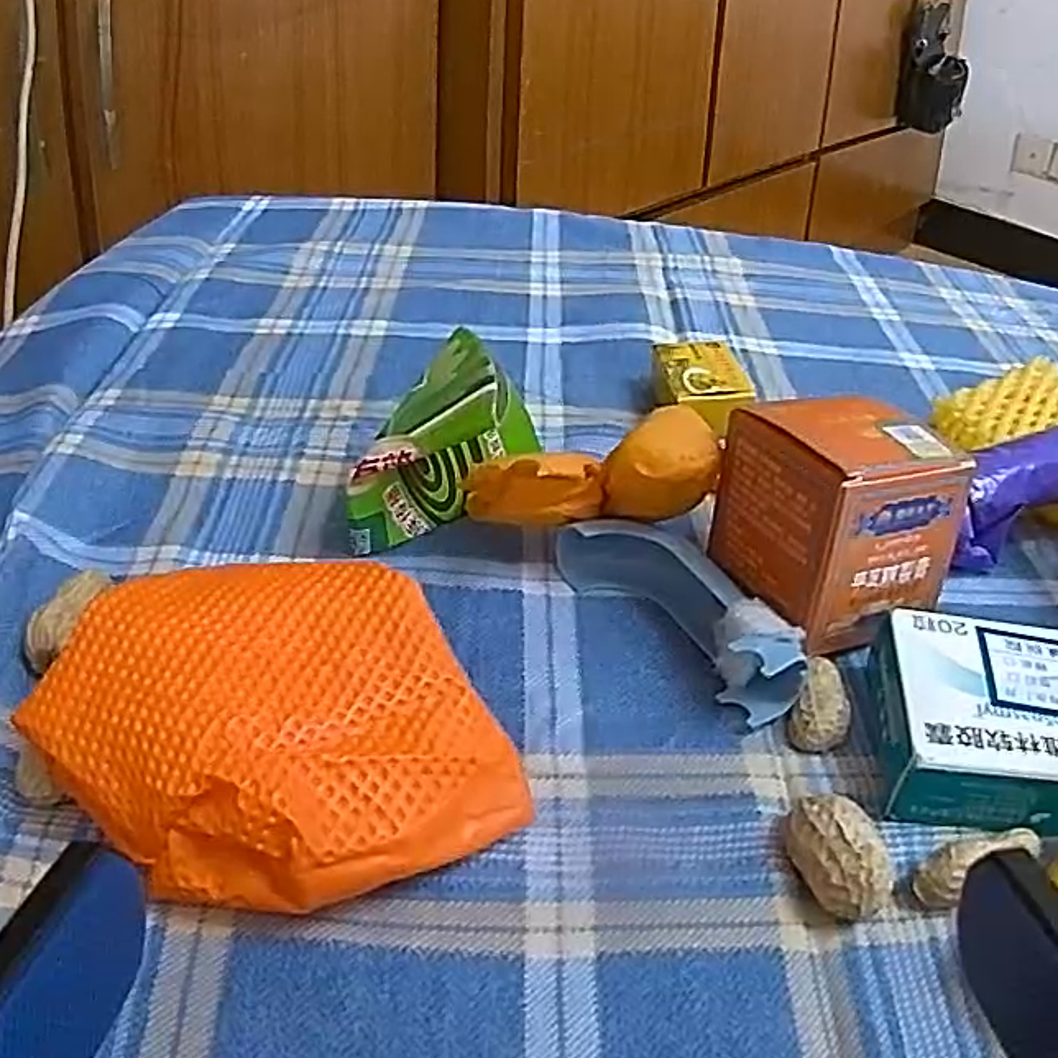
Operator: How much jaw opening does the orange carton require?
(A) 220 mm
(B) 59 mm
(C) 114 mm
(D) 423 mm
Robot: B
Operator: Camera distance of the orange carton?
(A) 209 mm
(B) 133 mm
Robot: A
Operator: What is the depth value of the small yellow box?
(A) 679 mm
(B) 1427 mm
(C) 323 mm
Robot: C
